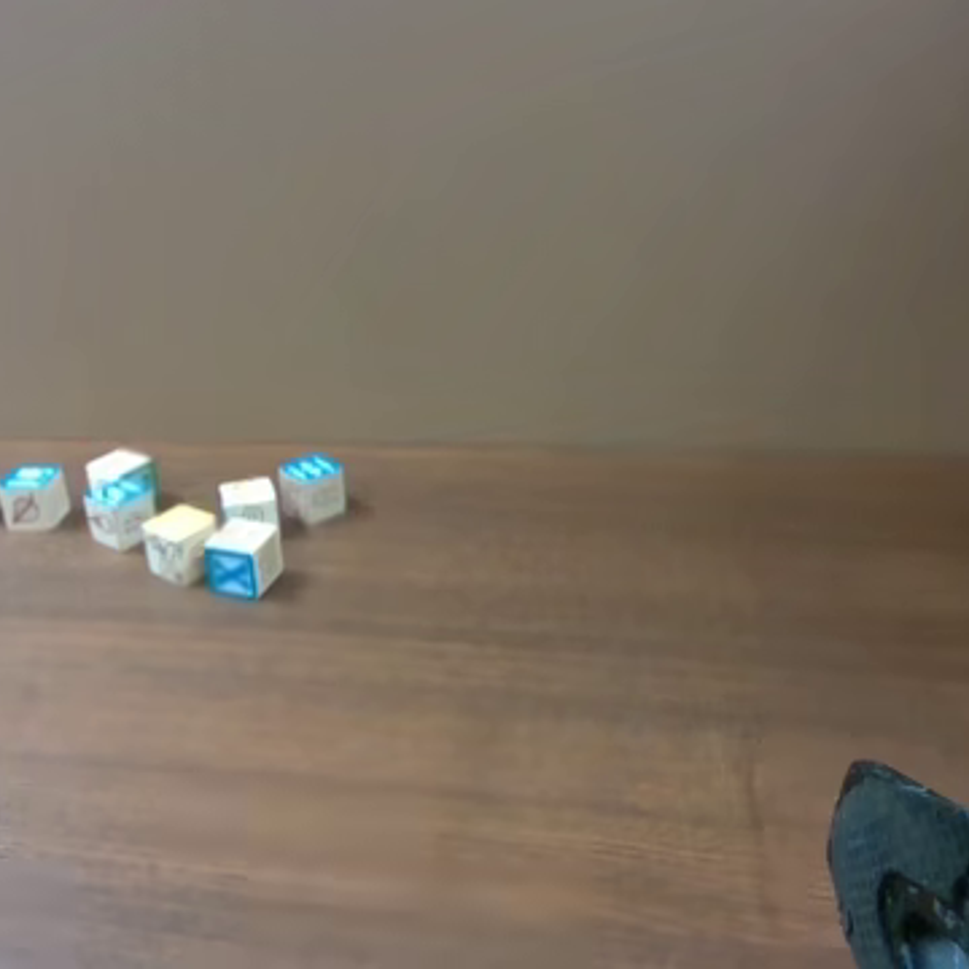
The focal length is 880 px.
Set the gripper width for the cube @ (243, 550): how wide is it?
Roughly 0.038 m.

